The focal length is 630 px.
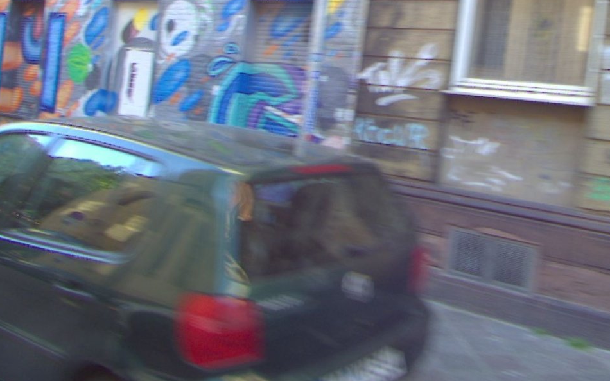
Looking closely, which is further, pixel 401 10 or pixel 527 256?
pixel 401 10

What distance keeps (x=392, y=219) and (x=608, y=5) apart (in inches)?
117

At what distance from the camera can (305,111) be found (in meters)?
6.21

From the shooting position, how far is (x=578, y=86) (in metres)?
4.97

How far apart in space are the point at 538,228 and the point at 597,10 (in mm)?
2018

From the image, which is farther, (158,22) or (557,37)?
(158,22)

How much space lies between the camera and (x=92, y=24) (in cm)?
929

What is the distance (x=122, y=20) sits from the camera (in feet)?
29.8

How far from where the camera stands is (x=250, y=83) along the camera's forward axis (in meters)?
7.56

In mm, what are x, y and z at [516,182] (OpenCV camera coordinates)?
(1819, -60, 5259)

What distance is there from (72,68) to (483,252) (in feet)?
22.3

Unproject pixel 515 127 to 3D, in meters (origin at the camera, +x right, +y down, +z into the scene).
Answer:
(1.82, -0.51, 5.25)

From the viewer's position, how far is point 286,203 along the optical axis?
3.08 m

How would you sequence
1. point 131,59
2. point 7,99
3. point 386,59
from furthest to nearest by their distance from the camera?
1. point 7,99
2. point 131,59
3. point 386,59

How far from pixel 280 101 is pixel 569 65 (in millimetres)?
3221

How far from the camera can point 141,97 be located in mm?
8865

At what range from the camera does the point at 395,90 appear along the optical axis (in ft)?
19.4

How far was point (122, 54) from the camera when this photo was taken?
9116 mm

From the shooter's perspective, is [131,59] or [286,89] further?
[131,59]

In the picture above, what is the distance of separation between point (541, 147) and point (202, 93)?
424 cm

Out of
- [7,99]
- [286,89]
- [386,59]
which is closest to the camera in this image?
[386,59]

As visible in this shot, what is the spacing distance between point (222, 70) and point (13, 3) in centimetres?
498

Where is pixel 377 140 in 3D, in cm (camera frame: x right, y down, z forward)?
(70, -46, 606)
